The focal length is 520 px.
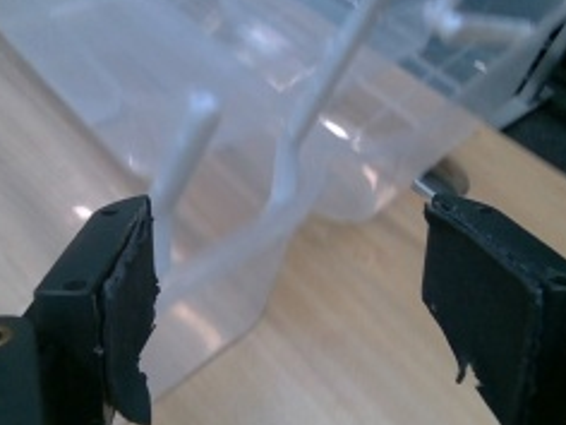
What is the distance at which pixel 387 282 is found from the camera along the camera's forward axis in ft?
0.98

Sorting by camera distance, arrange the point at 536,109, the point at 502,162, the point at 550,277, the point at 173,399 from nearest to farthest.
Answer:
the point at 550,277 → the point at 173,399 → the point at 502,162 → the point at 536,109

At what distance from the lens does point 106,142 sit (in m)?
0.32

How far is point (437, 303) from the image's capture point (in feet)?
0.32

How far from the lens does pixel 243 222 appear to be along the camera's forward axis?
11.89 inches

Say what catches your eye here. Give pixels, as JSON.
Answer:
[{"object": "thin hinge rod", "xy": [183, 159]}]

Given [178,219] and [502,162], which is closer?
[178,219]

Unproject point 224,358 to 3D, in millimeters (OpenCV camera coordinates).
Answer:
(-28, 70, 250)

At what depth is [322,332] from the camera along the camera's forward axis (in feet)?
0.88

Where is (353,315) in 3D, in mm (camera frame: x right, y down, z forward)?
(37, 54, 280)

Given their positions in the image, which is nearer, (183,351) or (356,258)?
(183,351)

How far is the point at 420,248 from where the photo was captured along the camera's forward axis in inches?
12.57

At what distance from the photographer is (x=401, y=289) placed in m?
0.30

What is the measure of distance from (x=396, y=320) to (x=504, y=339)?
0.21 m

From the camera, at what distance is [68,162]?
0.31 metres

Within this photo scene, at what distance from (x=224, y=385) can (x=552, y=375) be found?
0.620 feet

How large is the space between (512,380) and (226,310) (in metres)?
0.20

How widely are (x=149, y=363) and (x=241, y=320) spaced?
4.9 centimetres
